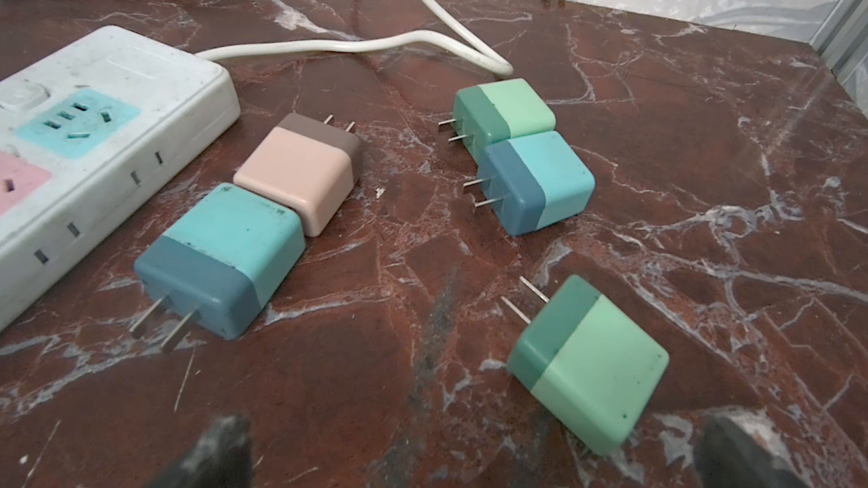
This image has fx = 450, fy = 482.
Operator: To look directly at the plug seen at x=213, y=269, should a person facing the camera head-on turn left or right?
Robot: right
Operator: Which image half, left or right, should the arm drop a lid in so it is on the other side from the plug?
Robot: right
